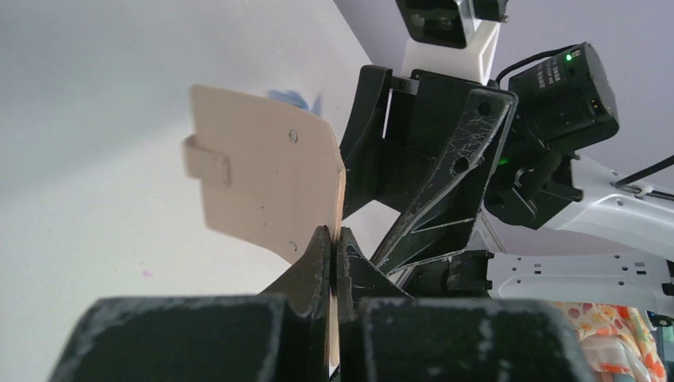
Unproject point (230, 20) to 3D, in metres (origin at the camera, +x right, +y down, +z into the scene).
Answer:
(-0.168, -0.265, 0.523)

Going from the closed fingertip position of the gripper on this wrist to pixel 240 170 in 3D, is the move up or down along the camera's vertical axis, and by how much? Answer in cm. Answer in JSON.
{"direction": "up", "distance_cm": 3.1}

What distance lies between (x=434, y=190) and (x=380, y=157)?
7.2cm

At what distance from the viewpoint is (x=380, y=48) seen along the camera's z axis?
29.39 inches

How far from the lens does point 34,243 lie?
12.45 inches

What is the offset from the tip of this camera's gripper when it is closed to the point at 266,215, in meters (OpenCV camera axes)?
(-0.042, -0.004, 0.058)

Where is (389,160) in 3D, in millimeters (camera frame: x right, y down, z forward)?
(37, -23, 249)

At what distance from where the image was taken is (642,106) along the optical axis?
1.824ft

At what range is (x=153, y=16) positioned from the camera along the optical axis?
1.466 feet

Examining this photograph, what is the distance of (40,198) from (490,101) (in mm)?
401

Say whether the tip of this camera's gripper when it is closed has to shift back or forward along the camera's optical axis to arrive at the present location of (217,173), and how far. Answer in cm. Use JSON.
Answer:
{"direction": "forward", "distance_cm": 6.5}

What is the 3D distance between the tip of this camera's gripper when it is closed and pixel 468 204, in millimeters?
104

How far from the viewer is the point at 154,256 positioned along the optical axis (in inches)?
14.73

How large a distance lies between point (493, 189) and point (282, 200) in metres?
0.192

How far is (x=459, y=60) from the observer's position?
8.22 inches

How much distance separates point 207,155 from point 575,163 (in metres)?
0.318

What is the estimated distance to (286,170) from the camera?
185 mm

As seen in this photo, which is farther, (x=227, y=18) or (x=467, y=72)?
(x=227, y=18)

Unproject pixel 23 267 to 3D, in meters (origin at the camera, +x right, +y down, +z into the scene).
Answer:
(-0.287, 0.068, 0.308)

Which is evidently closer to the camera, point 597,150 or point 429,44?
point 429,44

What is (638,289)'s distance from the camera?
1.264ft

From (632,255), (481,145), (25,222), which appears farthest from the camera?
(632,255)

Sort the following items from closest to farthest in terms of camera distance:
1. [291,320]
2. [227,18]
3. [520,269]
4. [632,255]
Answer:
1. [291,320]
2. [632,255]
3. [520,269]
4. [227,18]

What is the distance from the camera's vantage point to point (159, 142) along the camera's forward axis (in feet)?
1.345

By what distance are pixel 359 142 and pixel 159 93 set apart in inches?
12.85

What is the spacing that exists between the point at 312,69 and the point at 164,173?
0.323 meters

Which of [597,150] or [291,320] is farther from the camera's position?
[597,150]
